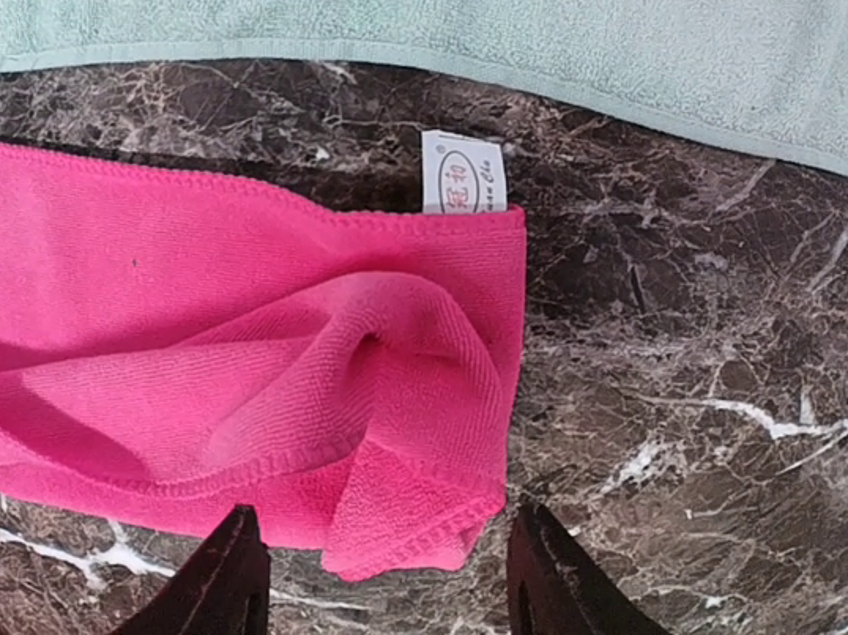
Exercise: find the lateral displacement from the fingertips to the white label located at <465, 170>.
0.9 inches right
gripper axis vs the pink towel located at <213, 383>: inside 0.86 inches? (yes/no)
no
If the gripper were to line up with the pale mint towel located at <713, 11>, would it shift left or right?
right
To have my jaws aim straight at the white label located at <465, 170>, which way in my camera view: up or down?
up
What is the remaining forward travel for the fingers to reach the white label located at <465, 170>?
3.8 inches
Along the tool's pointing axis, how far past the tip is the pink towel located at <213, 383>?
2.1 inches
Along the approach axis only, how far from the fingertips to the pale mint towel located at <713, 11>?
4.7 inches
